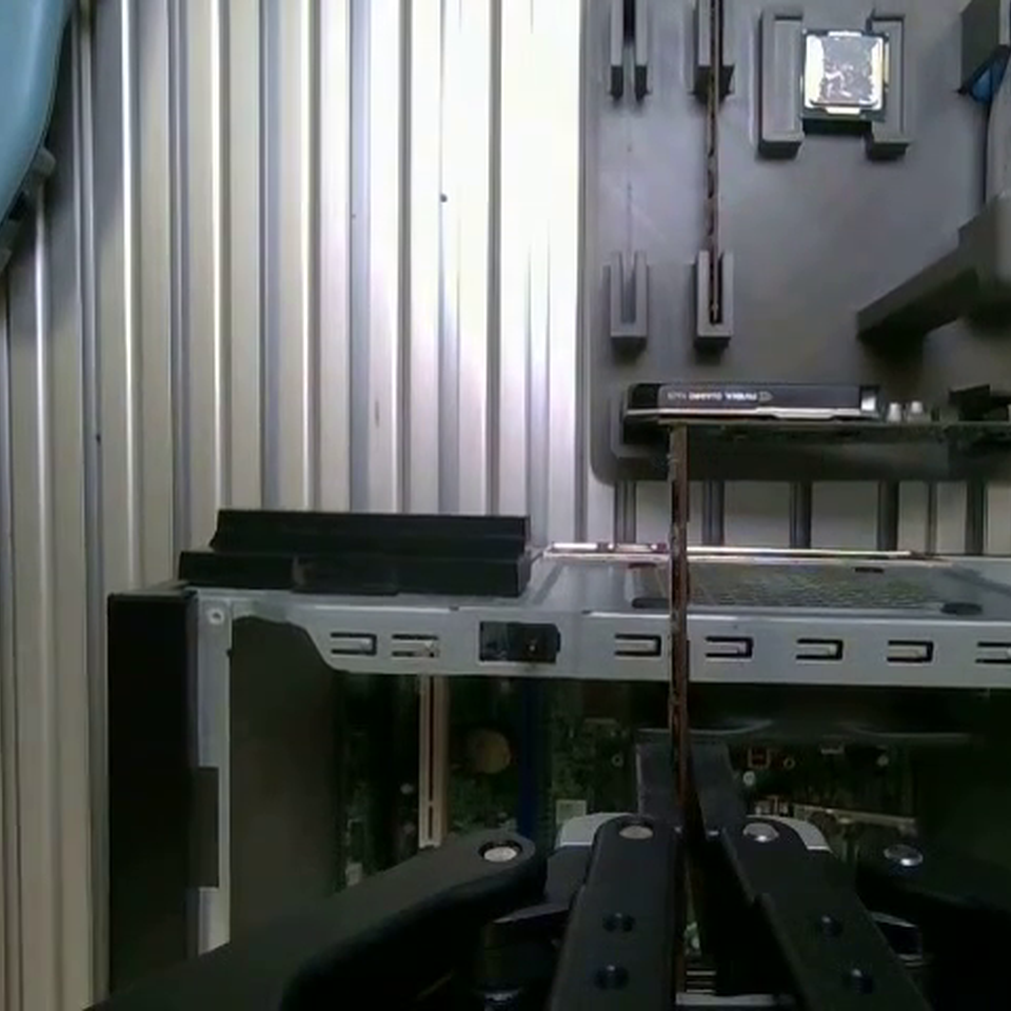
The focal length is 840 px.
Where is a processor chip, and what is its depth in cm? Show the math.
Location: (845, 62)
Endpoints: (803, 74), (885, 74)
Span in pixels = 885 − 803 = 82 px
Real span ≈ 3.4 cm
Depth = focal length × real span ÷ span in pixels = 840 × 3.4 ÷ 82 = 34.8 cm
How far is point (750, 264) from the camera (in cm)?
36.0
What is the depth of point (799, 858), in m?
0.107
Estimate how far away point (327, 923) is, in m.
0.091
